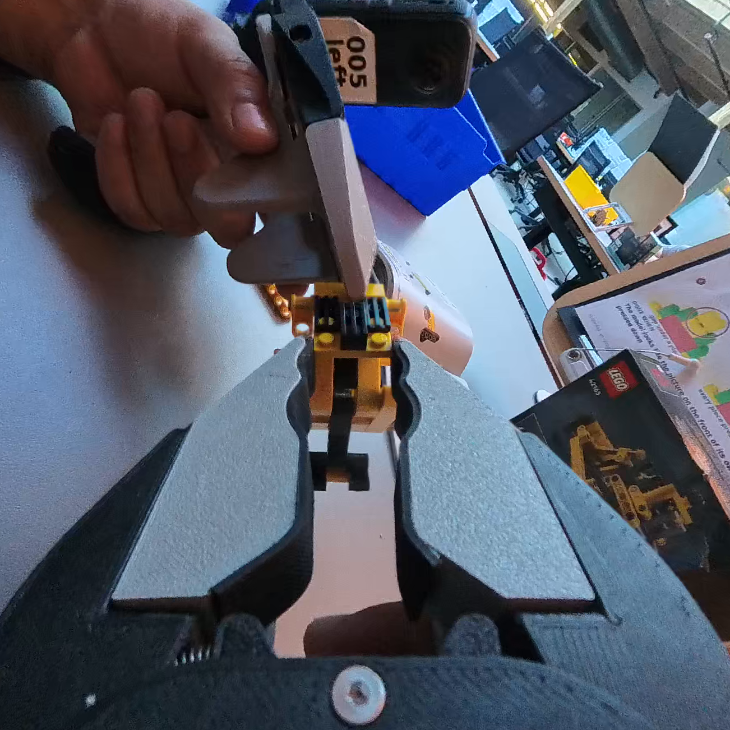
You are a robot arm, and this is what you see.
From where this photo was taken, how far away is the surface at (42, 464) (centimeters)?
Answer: 14.5 centimeters
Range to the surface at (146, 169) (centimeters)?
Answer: 19.3 centimeters
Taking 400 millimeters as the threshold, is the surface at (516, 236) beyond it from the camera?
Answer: yes
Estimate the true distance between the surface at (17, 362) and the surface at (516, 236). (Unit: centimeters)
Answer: 84.9 centimeters
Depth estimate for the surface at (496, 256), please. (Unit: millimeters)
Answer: 689 millimeters
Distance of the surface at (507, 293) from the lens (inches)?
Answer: 24.5 inches
